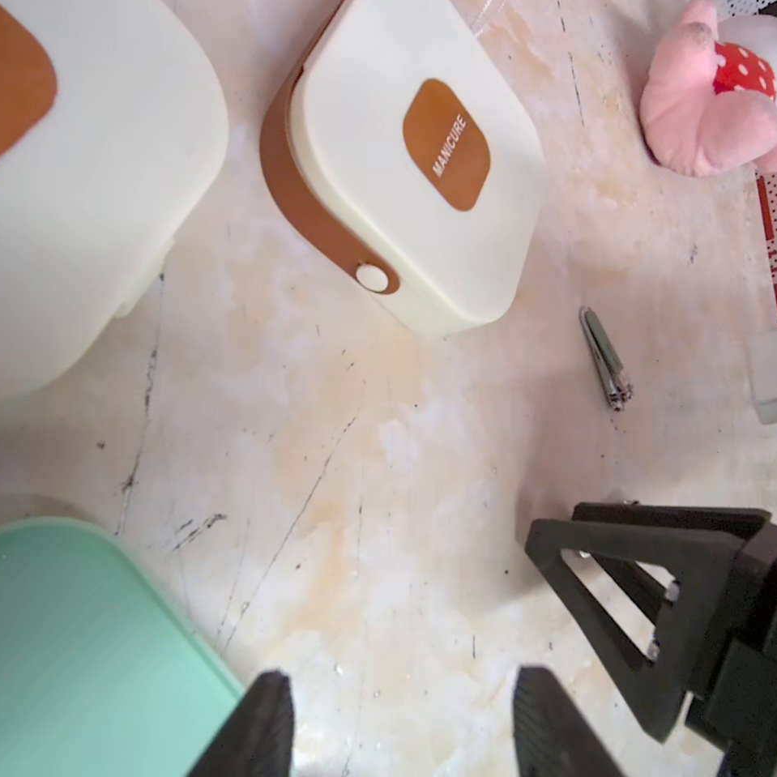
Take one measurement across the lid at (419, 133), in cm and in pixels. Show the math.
True size ≈ 10.3 cm
Endpoints: (322, 36), (528, 242)
Apparent size = √((528 - 322)² + (242 - 36)²) = 291 px
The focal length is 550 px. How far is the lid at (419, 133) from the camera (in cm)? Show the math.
Distance from the camera = focal length · true size / apparent size = 550 · 10.3 / 291 = 19.5 cm
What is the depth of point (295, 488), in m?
0.171
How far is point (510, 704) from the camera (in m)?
0.223
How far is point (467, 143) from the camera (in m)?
0.205
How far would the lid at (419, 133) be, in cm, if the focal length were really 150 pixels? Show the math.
Distance from the camera = focal length · true size / apparent size = 150 · 10.3 / 291 = 5.3 cm
